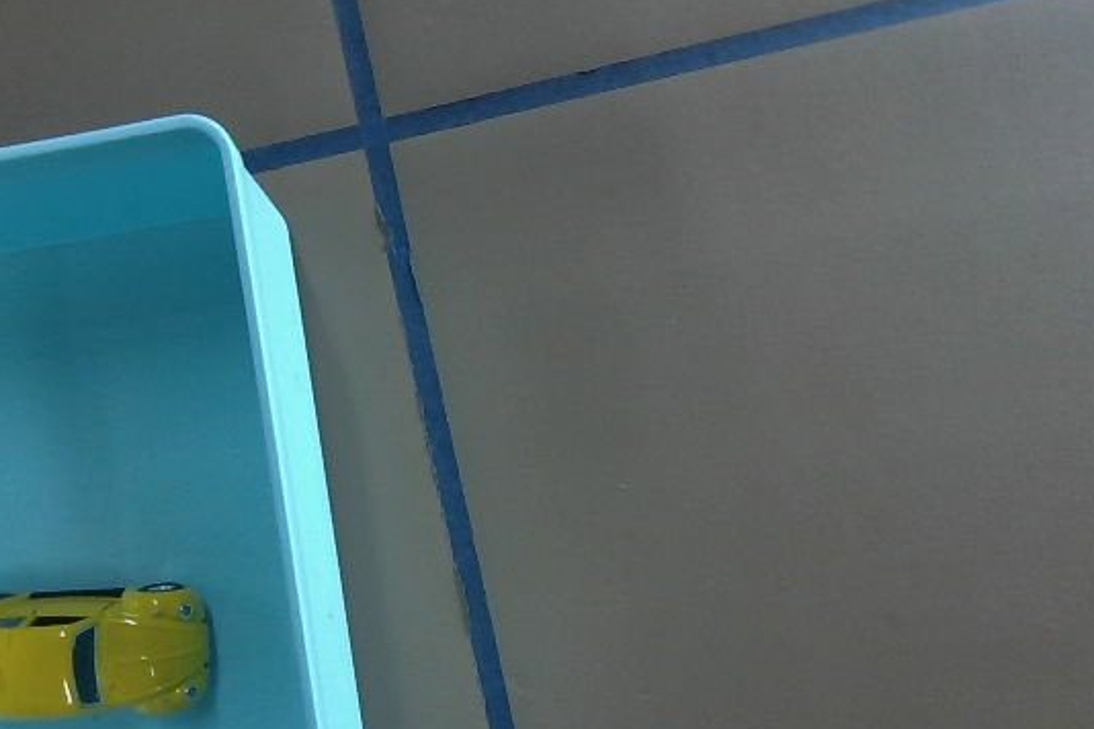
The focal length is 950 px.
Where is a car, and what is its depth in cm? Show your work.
Location: (68, 652)
Endpoints: (71, 590), (76, 715)
Apparent span = √((76 - 71)² + (715 - 590)²) = 125 px
Actual span ≈ 4.7 cm
Distance from the camera = focal length × actual span / apparent span = 950 × 4.7 / 125 = 35.7 cm
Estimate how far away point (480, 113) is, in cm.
38.0
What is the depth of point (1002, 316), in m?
0.369
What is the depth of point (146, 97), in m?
0.387
